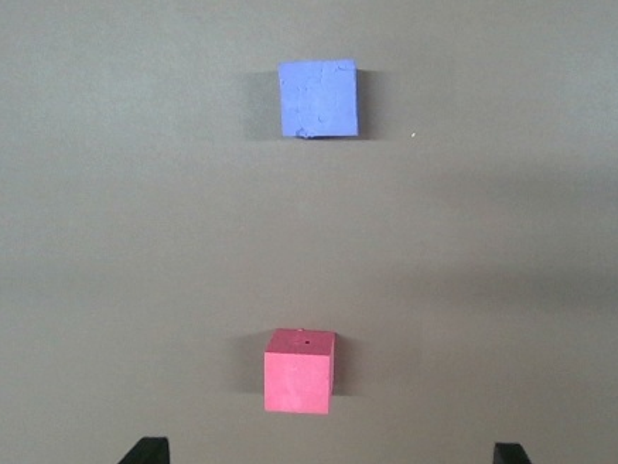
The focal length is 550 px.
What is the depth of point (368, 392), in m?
0.57
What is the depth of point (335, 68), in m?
0.44
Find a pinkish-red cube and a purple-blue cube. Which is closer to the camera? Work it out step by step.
Pinkish-red cube: pixel (297, 352), depth ≈ 50.0 cm
Purple-blue cube: pixel (316, 87), depth ≈ 43.9 cm
Comparison: 43.9 < 50.0
Closer: purple-blue cube
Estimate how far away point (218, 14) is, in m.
0.48
